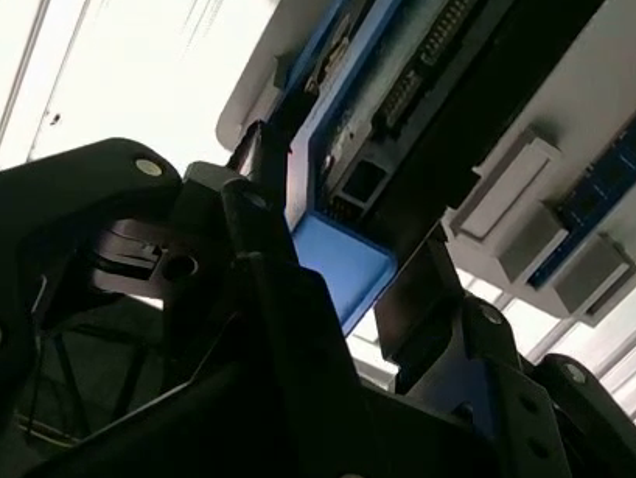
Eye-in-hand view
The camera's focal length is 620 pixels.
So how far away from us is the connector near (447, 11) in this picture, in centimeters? It's roughly 10.6 cm from the lens.
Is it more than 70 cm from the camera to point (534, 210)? No.
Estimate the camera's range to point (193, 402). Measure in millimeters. Close to 75 mm.
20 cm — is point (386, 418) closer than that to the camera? Yes.
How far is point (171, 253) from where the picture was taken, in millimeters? Approximately 105 mm.
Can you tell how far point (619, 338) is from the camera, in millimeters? About 340 mm.
